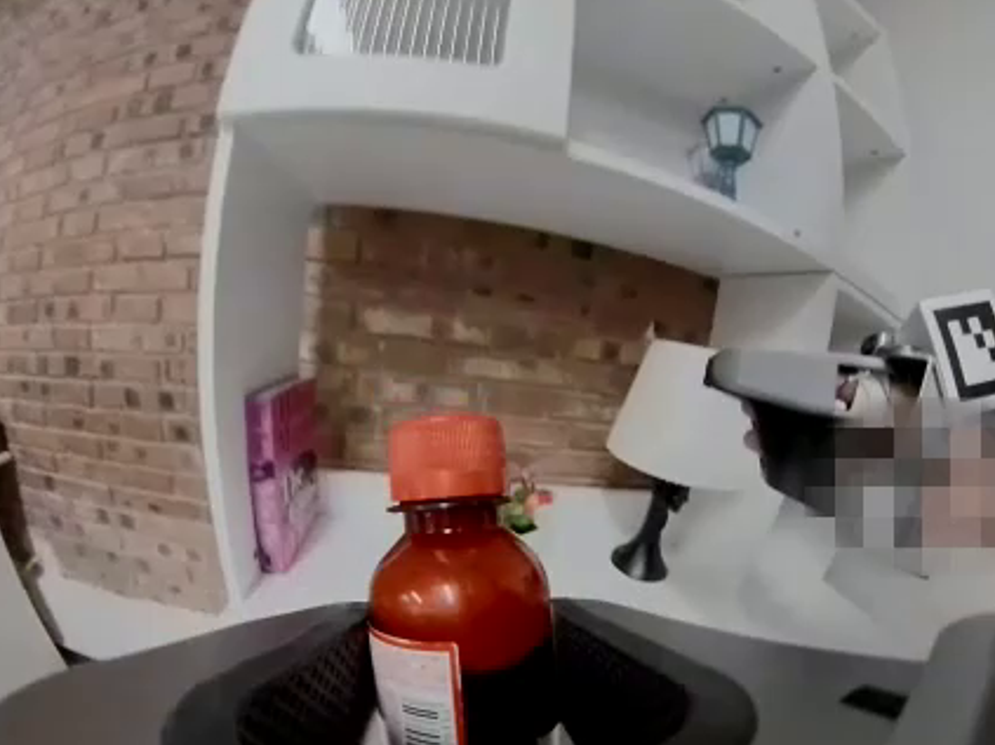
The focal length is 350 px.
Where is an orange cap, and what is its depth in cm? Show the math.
Pixel: (450, 457)
Opposite edges: (388, 461), (505, 451)
Apparent size = √((505 - 388)² + (461 - 451)²) = 117 px
True size ≈ 2.8 cm
Distance = focal length × true size / apparent size = 350 × 2.8 / 117 = 8.4 cm
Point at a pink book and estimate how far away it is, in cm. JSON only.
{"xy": [283, 410], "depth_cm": 39.5}
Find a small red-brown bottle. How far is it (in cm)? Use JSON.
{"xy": [462, 609], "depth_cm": 7.1}
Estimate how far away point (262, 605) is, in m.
0.37
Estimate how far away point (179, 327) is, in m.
0.53
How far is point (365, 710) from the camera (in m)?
0.08
